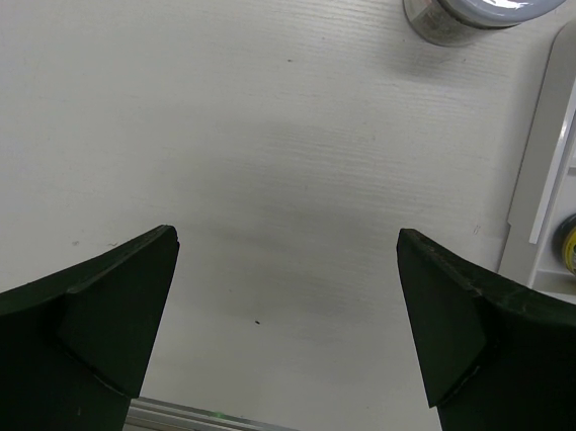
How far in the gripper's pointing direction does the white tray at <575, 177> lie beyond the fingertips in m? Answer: About 0.087 meters.
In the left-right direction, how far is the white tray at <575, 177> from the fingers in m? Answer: Right 0.182 meters.
